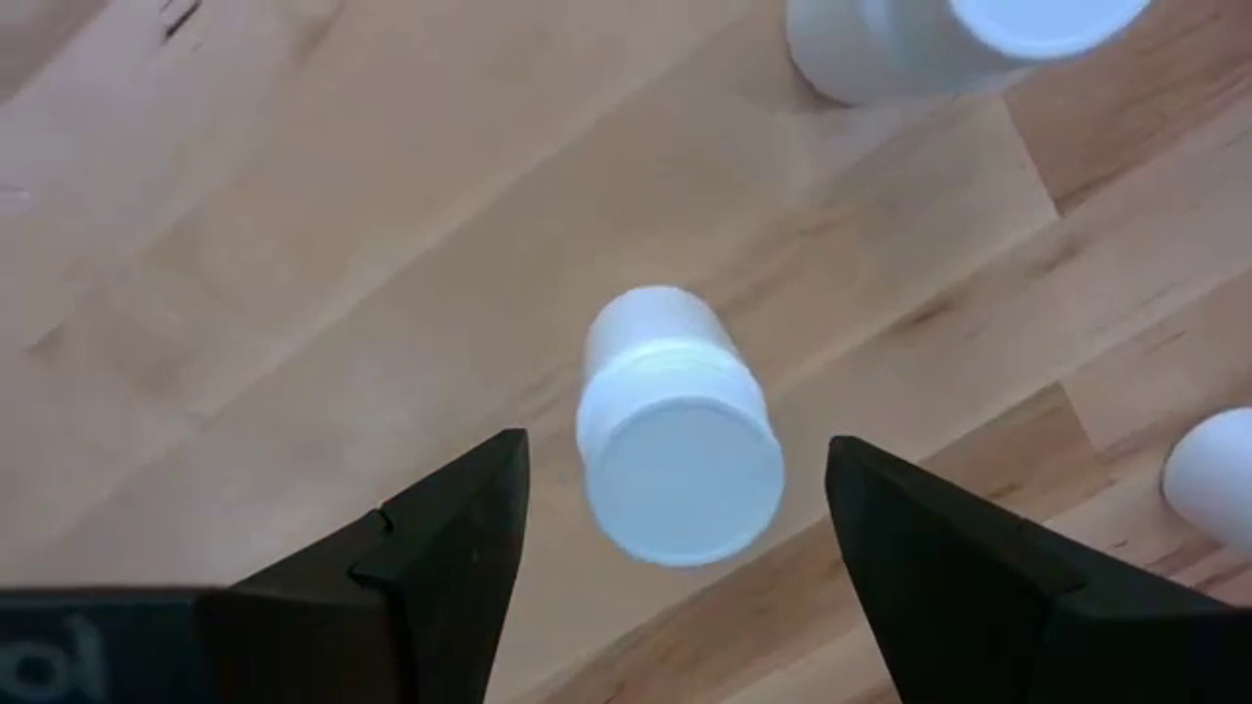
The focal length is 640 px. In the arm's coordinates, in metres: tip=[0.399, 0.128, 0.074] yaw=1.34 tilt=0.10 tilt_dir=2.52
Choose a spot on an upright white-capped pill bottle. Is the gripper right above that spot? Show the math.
Upright white-capped pill bottle: at (675, 440)
Going straight down, the gripper lands at: (688, 466)
Offset right in the picture ~ -0.002 m
Offset up in the picture ~ 0.005 m
Picture right, in the arm's axes = (cos(yaw), sin(yaw)) = (cos(1.34), sin(1.34)) = (0.229, 0.973)
Picture up, in the arm's axes = (-sin(yaw), cos(yaw)) = (-0.973, 0.229)
Move = offset right * picture right + offset up * picture up = -0.002 * (0.229, 0.973) + 0.005 * (-0.973, 0.229) = (-0.005, -0.001) m
Goal = tip + move = (0.399, 0.128) + (-0.005, -0.001) = (0.394, 0.127) m
Distance to move = sqrt((-0.005)**2 + (-0.001)**2) = 0.005 m
Lined up (within 0.02 m)? 0.005 < 0.02, so yes
